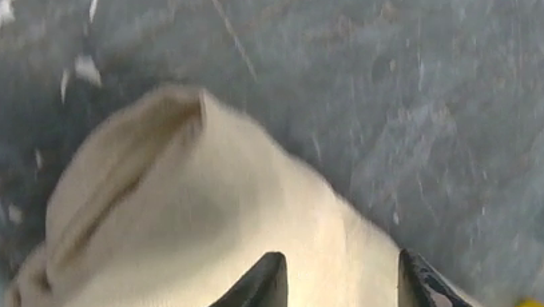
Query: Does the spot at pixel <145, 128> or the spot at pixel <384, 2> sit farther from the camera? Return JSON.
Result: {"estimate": "spot at pixel <384, 2>"}
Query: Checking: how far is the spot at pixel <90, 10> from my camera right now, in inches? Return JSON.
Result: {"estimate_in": 6.2}
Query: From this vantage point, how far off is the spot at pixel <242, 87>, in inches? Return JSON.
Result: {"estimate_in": 7.6}
